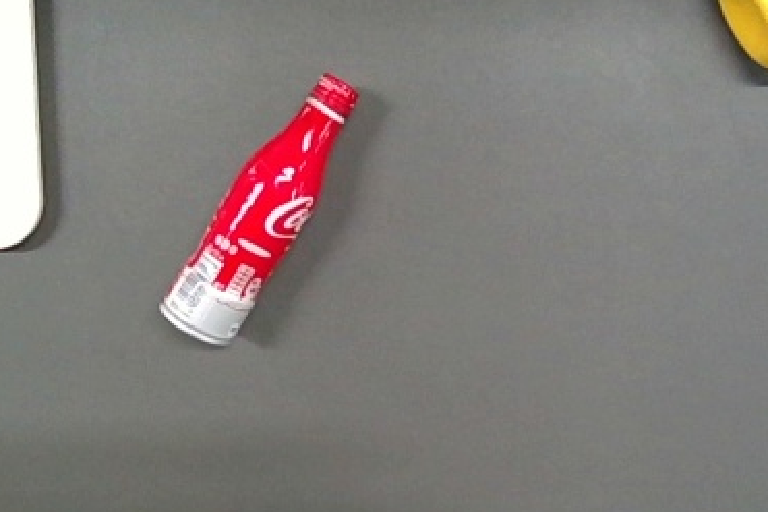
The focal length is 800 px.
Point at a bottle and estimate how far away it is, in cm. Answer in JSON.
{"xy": [270, 200], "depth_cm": 49.3}
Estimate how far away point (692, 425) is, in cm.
55.0
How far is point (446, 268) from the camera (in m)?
0.545
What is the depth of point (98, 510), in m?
0.575
